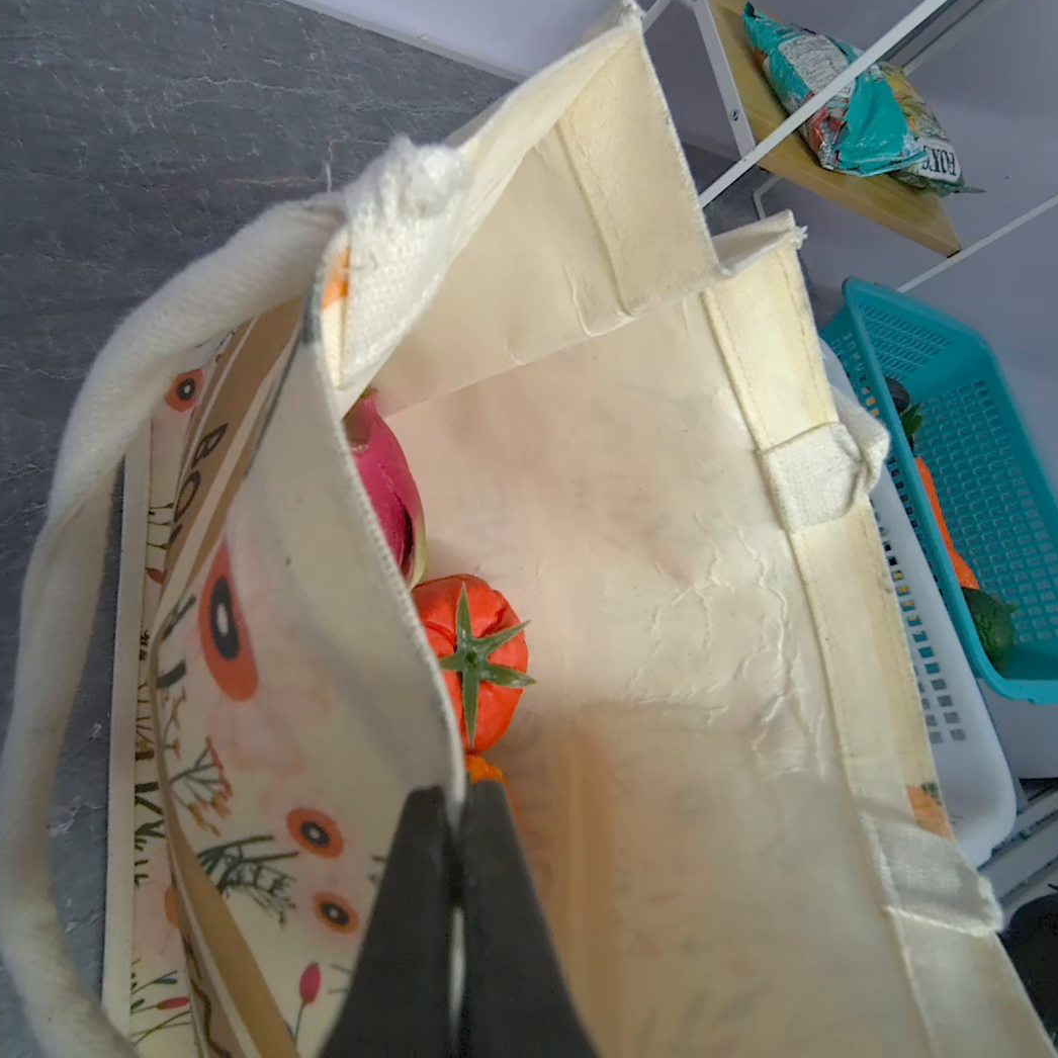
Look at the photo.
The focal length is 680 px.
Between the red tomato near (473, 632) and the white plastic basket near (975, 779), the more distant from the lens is the white plastic basket.
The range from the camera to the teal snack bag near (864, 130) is 0.545 metres.
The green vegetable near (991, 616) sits 0.638 metres from the camera.
